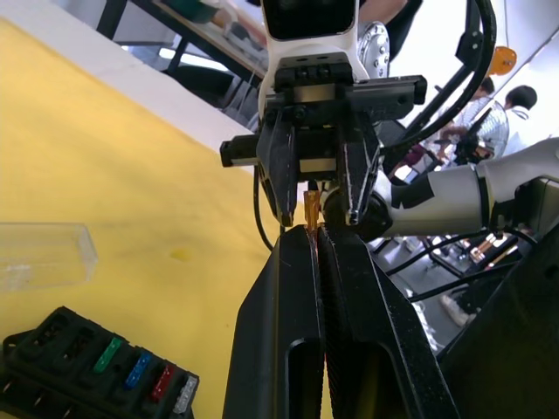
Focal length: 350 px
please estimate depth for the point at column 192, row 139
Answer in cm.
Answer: 50.8
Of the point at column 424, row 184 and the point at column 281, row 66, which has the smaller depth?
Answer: point at column 281, row 66
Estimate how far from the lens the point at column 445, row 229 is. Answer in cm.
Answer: 35.1
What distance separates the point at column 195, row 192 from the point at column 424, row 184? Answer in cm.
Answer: 24.9
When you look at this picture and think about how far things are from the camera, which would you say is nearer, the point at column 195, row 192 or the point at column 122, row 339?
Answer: point at column 122, row 339
